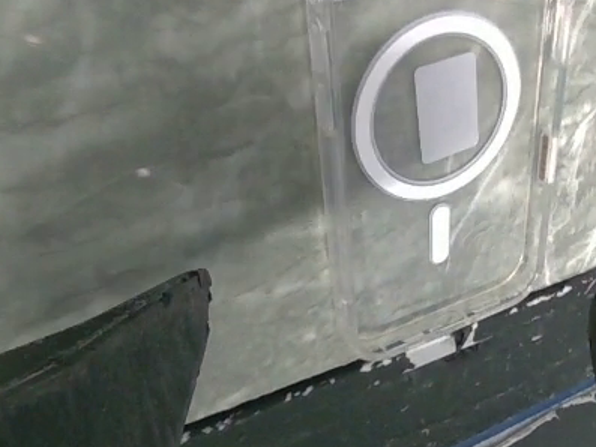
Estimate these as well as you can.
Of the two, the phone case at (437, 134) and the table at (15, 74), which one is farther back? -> The phone case.
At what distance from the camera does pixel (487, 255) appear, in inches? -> 8.5 in.
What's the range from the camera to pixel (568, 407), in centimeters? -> 27.4 cm.
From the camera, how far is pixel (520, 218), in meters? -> 0.214 m.
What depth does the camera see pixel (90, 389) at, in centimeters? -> 10.3 cm.
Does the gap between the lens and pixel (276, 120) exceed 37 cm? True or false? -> False.
